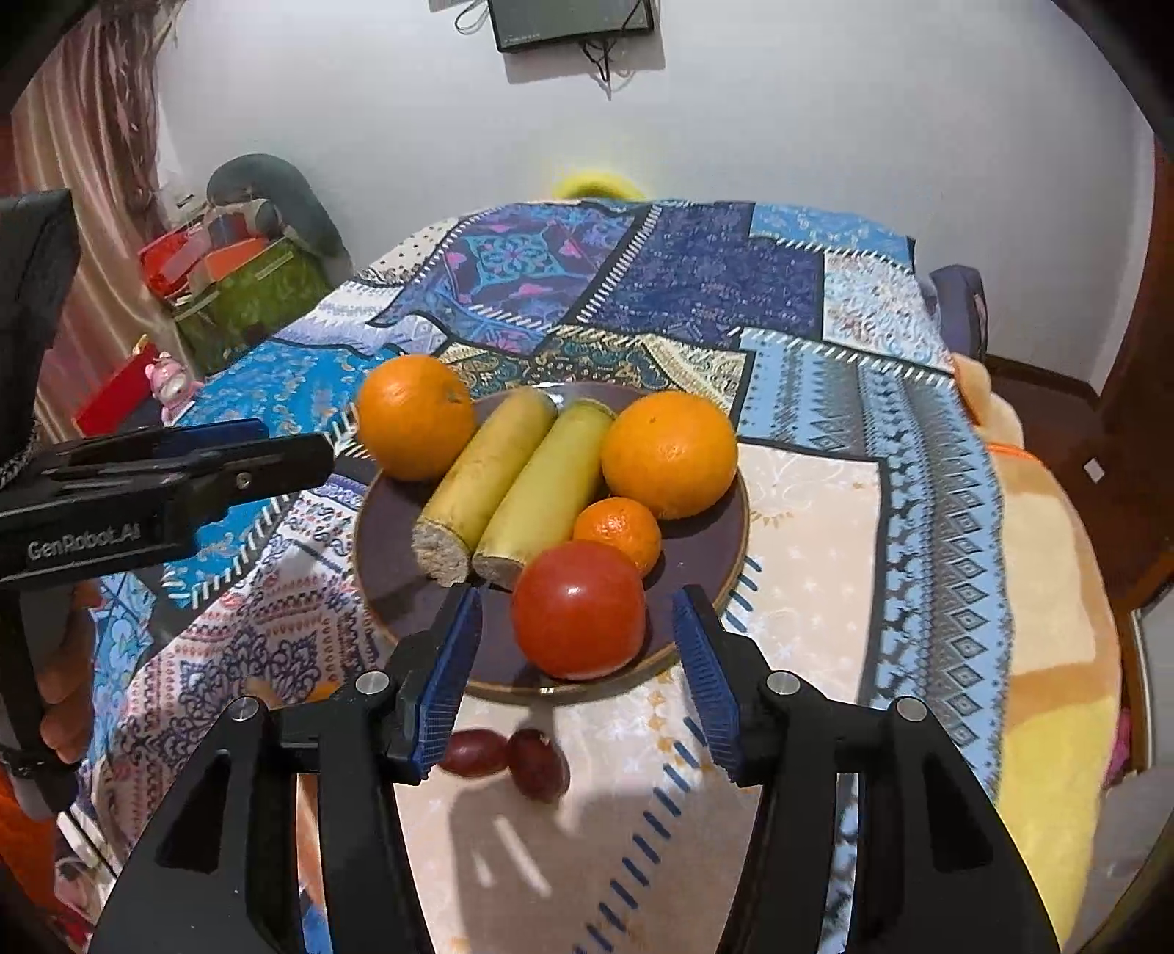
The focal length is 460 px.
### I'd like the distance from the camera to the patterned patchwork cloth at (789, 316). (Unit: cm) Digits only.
33.3

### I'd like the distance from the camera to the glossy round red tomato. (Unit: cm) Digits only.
13.7

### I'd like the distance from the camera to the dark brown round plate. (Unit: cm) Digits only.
19.7

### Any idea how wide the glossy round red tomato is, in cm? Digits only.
4.4

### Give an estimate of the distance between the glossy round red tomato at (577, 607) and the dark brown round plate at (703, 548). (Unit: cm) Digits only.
8.3

